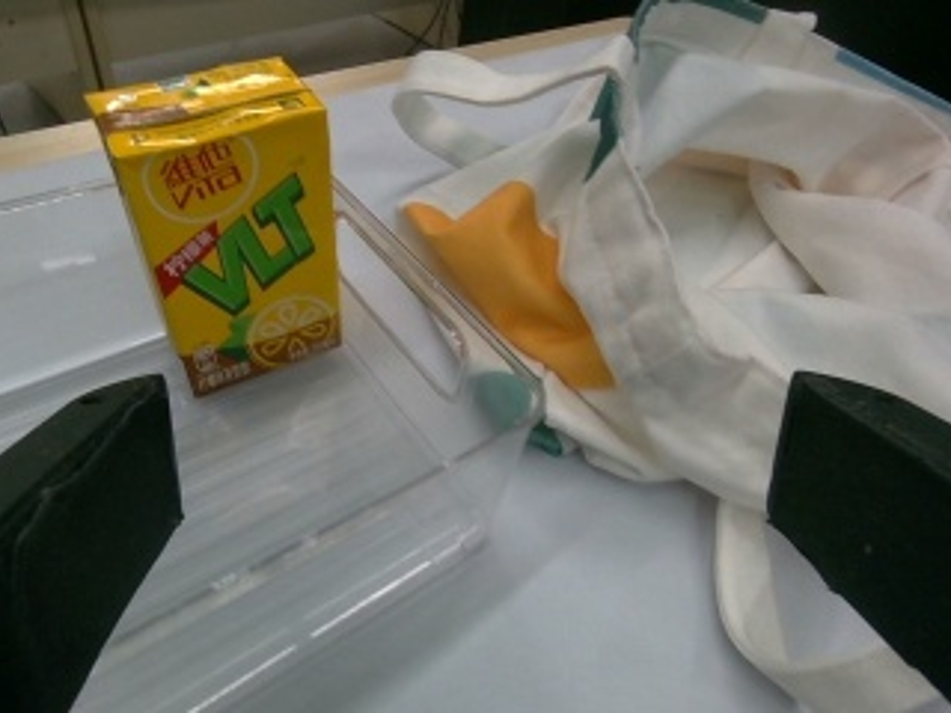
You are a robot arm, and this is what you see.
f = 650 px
**Question:** How much is the width of the carton, in mm? A rough figure will do. Number only.
**Answer:** 64

**Question:** What length does the carton have, in mm? A rough figure will do. Number only.
**Answer:** 114

